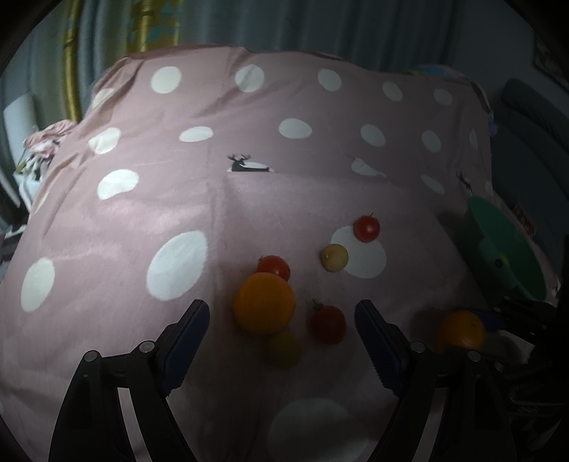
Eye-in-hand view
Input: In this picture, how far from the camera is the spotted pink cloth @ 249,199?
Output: 23.8 centimeters, roughly.
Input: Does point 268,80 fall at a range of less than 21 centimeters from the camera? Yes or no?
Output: No.
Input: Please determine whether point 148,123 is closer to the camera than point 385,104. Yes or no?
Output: Yes.
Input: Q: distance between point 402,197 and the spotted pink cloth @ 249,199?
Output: approx 21.7 centimeters
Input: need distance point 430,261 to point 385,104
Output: Best guess: 48.3 centimeters.
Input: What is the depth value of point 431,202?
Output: Depth: 34.4 centimeters.
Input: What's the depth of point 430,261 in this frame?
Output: 21.8 centimeters, roughly.
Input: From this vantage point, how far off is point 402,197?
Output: Roughly 28.1 centimeters.
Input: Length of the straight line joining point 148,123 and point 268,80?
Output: Around 28.2 centimeters.
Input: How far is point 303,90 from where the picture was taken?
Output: I'd say 42.7 centimeters.
